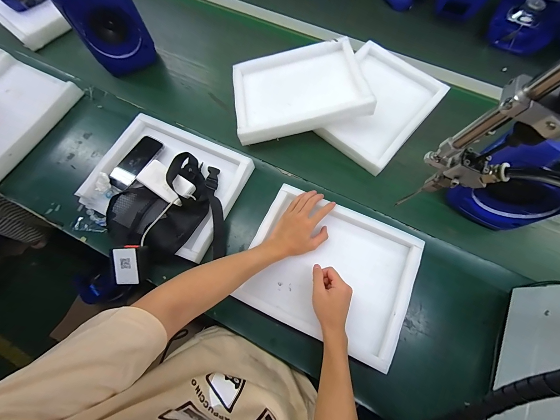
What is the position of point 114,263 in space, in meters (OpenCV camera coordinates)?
(-0.366, 0.118, 0.532)

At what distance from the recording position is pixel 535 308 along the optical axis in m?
0.46

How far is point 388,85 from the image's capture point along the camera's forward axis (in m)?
0.80

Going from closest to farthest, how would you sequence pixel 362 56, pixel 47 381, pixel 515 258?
1. pixel 47 381
2. pixel 515 258
3. pixel 362 56

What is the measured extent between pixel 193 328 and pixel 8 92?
911 millimetres

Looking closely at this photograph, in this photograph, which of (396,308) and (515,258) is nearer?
(396,308)

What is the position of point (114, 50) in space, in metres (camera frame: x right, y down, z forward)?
(-0.509, -0.492, 0.742)

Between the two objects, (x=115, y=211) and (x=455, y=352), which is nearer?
(x=455, y=352)

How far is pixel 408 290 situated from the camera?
51.3 centimetres

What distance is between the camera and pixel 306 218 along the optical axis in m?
0.54

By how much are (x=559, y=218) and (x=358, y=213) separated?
0.52 meters

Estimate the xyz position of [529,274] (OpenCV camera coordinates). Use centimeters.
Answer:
(56.6, 14.6, 54.6)

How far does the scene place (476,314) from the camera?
0.53 meters

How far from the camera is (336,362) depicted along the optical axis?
425 millimetres

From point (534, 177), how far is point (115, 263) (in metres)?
0.68

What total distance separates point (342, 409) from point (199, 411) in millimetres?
233

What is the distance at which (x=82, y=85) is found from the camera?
0.73 m

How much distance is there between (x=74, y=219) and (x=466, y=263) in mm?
966

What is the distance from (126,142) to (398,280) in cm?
75.8

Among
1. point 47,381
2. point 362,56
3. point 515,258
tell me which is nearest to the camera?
point 47,381

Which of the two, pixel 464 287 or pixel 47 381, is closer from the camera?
pixel 47 381

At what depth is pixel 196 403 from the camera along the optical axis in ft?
1.14

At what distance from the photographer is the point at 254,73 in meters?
0.73
